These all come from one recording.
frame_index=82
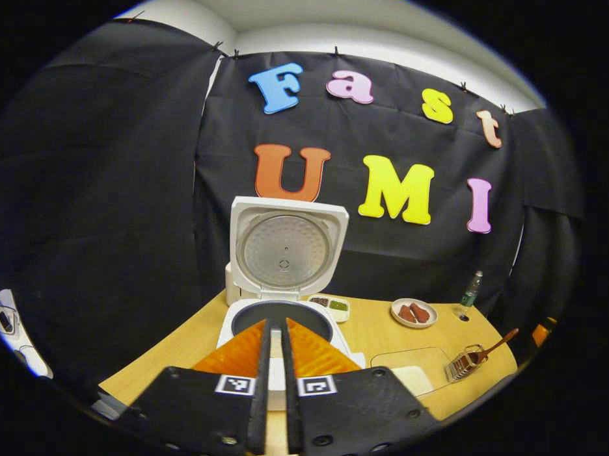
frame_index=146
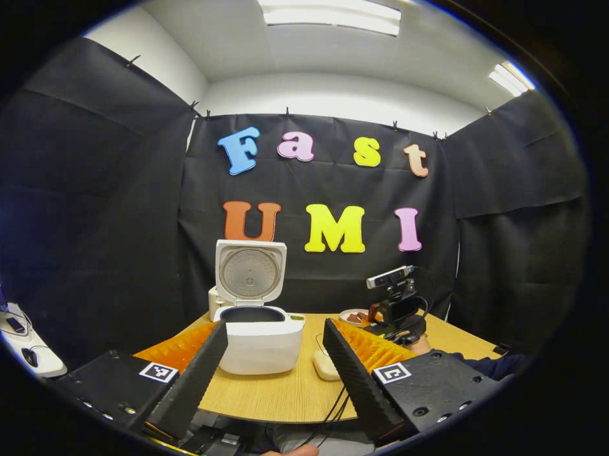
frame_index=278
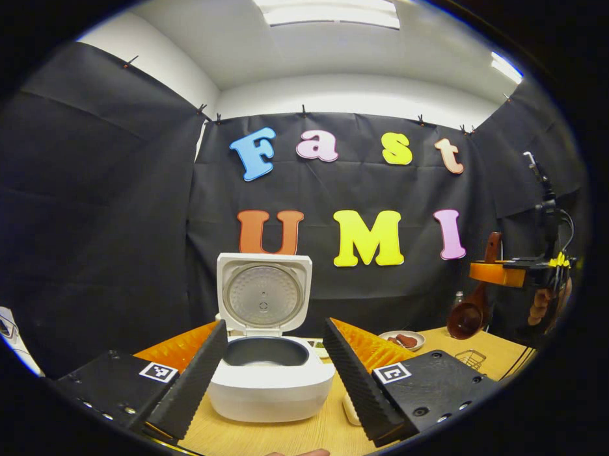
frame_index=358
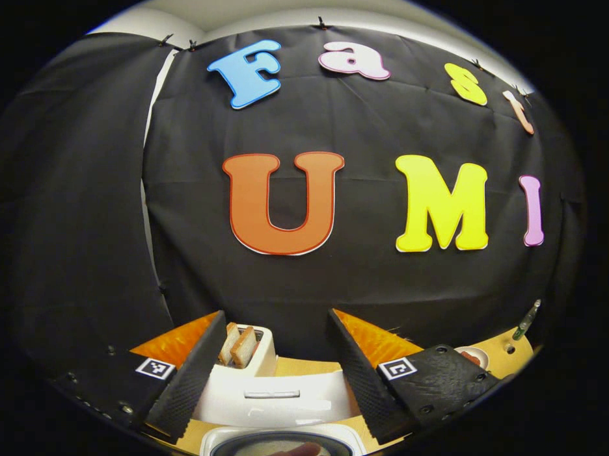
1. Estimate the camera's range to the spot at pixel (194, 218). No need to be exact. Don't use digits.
Twenty inches
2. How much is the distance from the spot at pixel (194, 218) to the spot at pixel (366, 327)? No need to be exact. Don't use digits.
Twenty-one inches
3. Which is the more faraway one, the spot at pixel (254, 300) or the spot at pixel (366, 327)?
The spot at pixel (254, 300)
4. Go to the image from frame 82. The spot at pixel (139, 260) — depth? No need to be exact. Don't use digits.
Twenty-three inches
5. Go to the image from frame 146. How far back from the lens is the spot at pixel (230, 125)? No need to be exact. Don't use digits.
Forty-four inches
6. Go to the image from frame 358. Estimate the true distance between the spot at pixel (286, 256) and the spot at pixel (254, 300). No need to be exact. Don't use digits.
Seven inches
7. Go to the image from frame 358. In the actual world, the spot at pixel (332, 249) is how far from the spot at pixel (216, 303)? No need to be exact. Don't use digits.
Fifteen inches
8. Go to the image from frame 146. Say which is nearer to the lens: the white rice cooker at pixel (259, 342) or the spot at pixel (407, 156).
The white rice cooker at pixel (259, 342)
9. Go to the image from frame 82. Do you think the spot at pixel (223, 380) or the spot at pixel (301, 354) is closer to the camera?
The spot at pixel (223, 380)
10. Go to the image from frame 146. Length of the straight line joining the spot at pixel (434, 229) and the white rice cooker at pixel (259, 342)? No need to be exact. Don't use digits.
Forty-five inches
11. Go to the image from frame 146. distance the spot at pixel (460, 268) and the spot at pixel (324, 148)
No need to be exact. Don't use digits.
Forty-four inches
